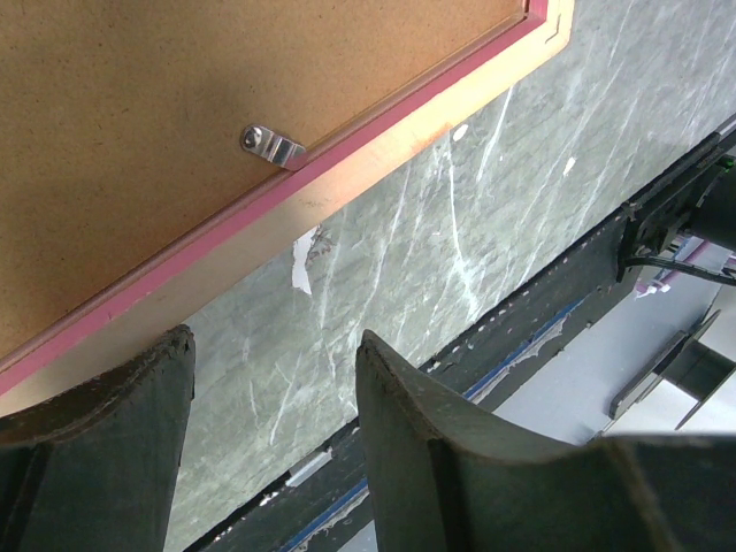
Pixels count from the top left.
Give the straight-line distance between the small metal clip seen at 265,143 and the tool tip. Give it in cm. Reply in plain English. Measured from the fingertips, the small metal clip seen at 265,143 is 6 cm away.
